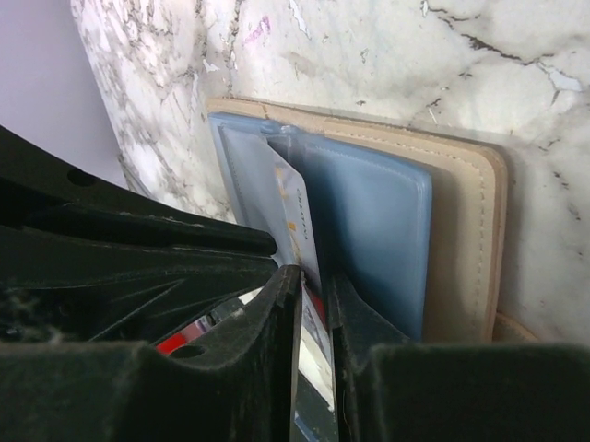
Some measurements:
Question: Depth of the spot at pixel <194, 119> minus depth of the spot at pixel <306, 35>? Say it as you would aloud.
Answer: Thirteen centimetres

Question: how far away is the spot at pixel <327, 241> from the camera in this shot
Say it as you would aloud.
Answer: Fifteen centimetres

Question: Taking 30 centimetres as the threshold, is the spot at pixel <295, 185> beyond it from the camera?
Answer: No

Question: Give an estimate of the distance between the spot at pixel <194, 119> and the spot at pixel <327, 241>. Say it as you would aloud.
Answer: Fourteen centimetres

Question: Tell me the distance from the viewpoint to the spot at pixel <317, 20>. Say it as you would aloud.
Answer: Eleven centimetres

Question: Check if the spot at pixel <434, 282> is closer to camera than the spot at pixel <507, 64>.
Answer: No

